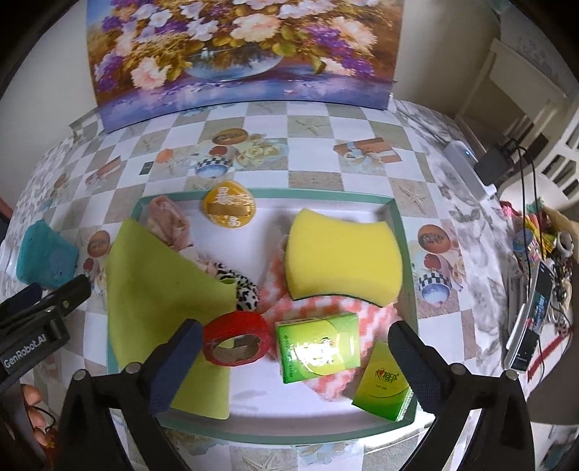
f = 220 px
The Euclidean distance from the round yellow badge seen at <228, 207> to the spotted scrunchie seen at <242, 286> measures 3.0in.
Depth-wise, the spot at pixel <198, 95> exceeds the yellow sponge seen at <339, 259> by 4.9in.
The camera is separated from the round yellow badge seen at <228, 207> by 7.9in.
The z-distance from the camera to the teal-rimmed tray seen at <399, 231> is 8.2in.
In this photo, of the orange-white cloth seen at <322, 305> and the lime cloth seen at <159, 290>, the one closer to the camera is the lime cloth.
The distance from the camera to the pink cloth seen at <168, 221> comes out to 6.2in.
